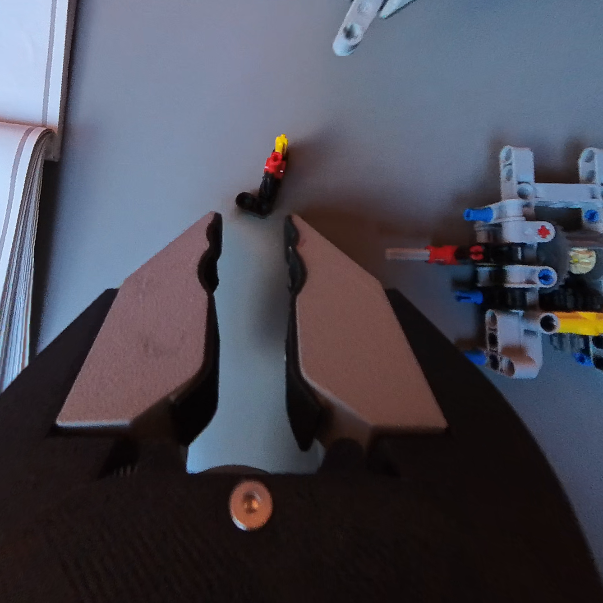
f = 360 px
In this picture, how far from the camera is the point at (x=524, y=296), in millimeters? Reply in plain English. -> The estimated depth of the point at (x=524, y=296) from the camera is 141 mm.
ok so the point at (x=109, y=434) and the point at (x=290, y=5), which one is further away from the camera in this shot
Reply in plain English. -> Comparing how far the point at (x=109, y=434) and the point at (x=290, y=5) are from the camera, the farther is the point at (x=290, y=5).
If I'm looking through this camera, how far away is the point at (x=360, y=228), in millimeters? Reply in plain English. -> Looking through the camera, the point at (x=360, y=228) is about 160 mm away.
How far is the point at (x=109, y=434) located from the point at (x=360, y=228), in millimeters? Reply in plain English. -> The 3D distance between the point at (x=109, y=434) and the point at (x=360, y=228) comes to 126 mm.
Tell me how far into the scene the point at (x=466, y=188) sits, measured from the camera. [millimeters] Reply in plain English. -> The point at (x=466, y=188) has a depth from the camera of 164 mm.
I'd like the distance from the camera to the point at (x=517, y=94). [millimeters] Reply in plain English. -> The camera depth at the point at (x=517, y=94) is 164 mm.
